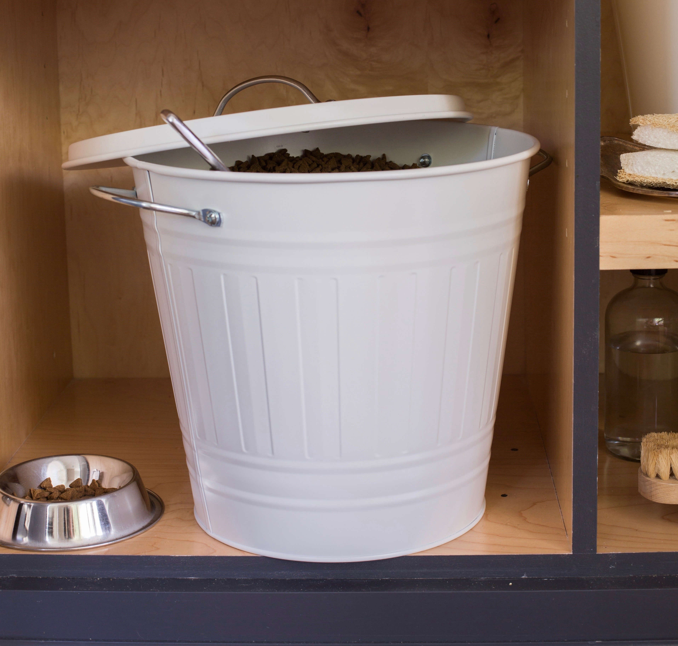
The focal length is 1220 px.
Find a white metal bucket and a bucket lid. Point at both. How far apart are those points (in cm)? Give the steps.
White metal bucket: at (338, 334), depth ≈ 94.9 cm
Bucket lid: at (265, 125), depth ≈ 98.0 cm
Gap across the image ≈ 17.9 cm
Depth gap = 98.0 - 94.9 = 3.1 cm
Straight-line distance = √(gap across the image² + depth gap²) = √(17.9² + 3.1²) = 18.2 cm
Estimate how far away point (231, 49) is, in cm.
135.7
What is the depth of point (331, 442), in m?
0.980
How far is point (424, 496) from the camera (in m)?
1.020
